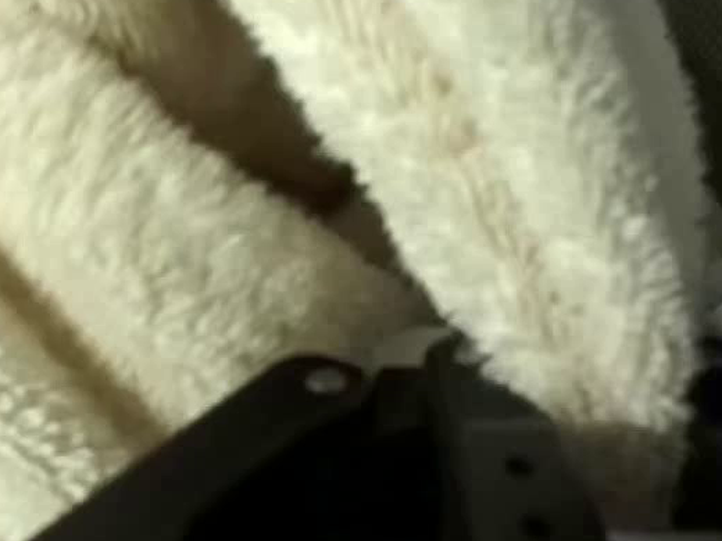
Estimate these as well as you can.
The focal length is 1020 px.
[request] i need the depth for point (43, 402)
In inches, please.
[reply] That's 5.5 inches.
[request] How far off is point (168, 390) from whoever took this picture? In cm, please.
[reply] Point (168, 390) sits about 14.1 centimeters away.
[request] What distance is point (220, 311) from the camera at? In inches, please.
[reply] 5.4 inches or so.
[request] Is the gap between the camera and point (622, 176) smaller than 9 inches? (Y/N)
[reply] Y
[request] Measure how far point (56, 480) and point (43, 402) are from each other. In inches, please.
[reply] Best guess: 0.4 inches.
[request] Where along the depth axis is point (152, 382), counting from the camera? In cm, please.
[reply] Roughly 14.1 centimeters from the viewpoint.
